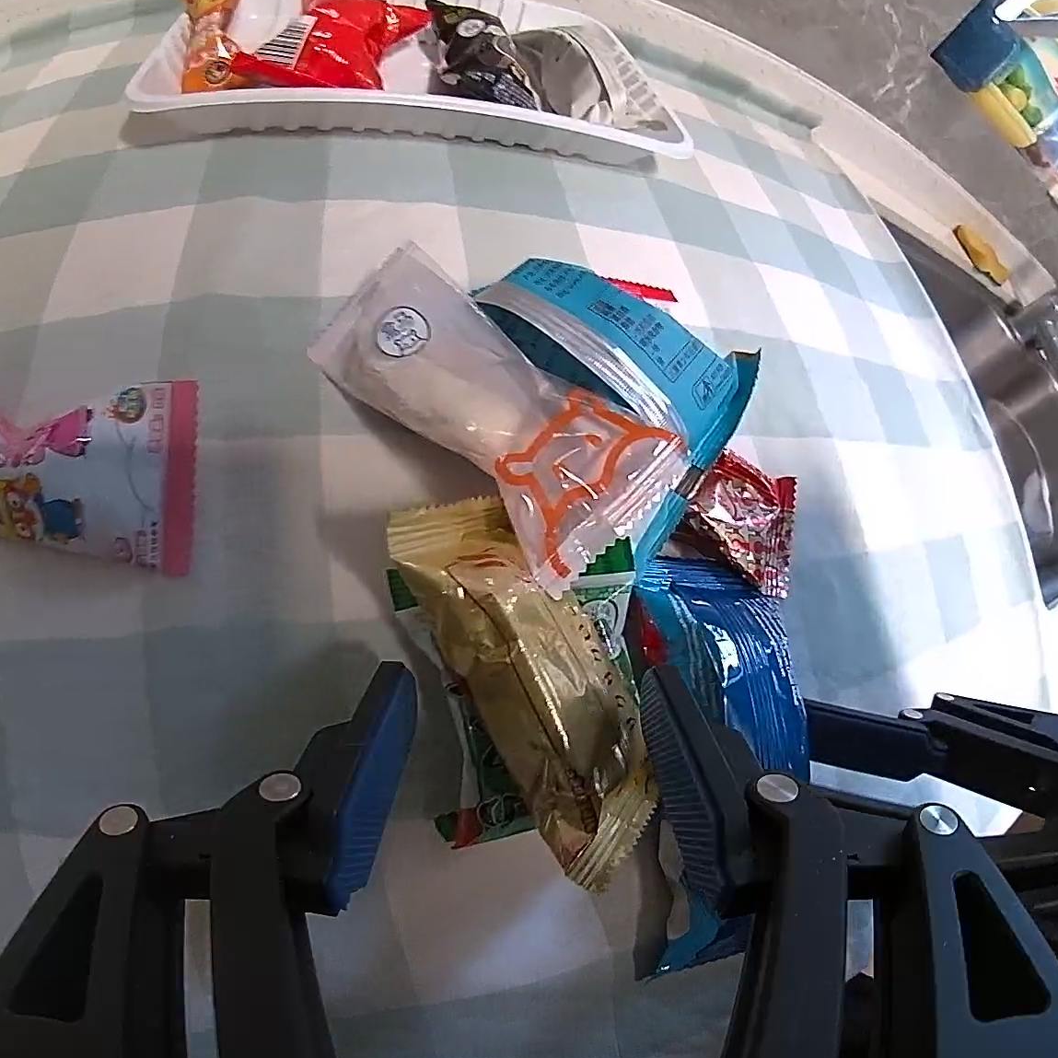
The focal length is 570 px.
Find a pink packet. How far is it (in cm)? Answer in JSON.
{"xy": [48, 470], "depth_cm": 11.6}
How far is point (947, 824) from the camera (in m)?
0.06
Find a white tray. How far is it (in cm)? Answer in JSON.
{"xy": [407, 120], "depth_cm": 20.8}
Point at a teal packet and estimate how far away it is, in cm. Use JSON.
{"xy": [619, 331], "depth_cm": 16.8}
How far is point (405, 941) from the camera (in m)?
0.13
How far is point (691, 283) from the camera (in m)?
0.23
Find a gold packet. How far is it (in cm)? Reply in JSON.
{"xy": [536, 700], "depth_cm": 12.3}
